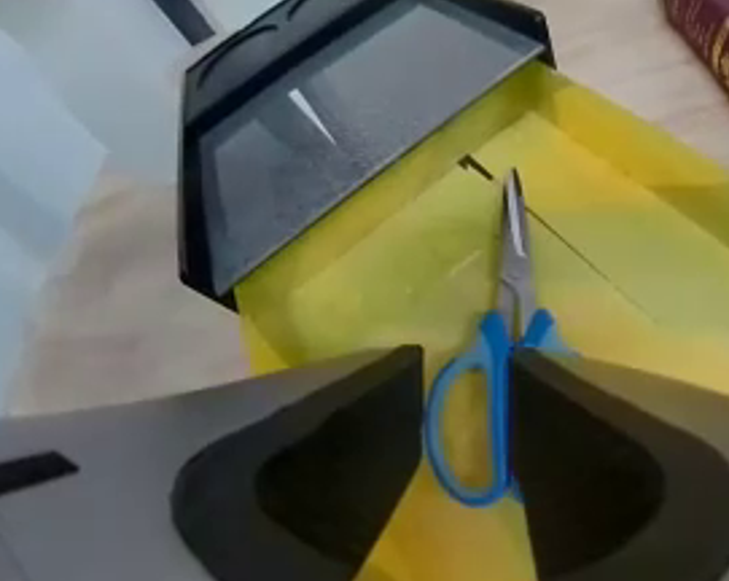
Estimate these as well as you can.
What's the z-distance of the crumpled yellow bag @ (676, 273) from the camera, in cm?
roughly 14.3cm

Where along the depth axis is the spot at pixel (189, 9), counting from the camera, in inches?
roughly 33.3in

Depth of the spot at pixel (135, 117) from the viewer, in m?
roughly 0.349m

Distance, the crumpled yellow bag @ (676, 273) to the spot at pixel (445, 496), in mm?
roughly 132mm

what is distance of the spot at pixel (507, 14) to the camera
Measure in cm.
roughly 16.1cm

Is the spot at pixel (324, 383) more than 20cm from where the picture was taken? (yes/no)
no

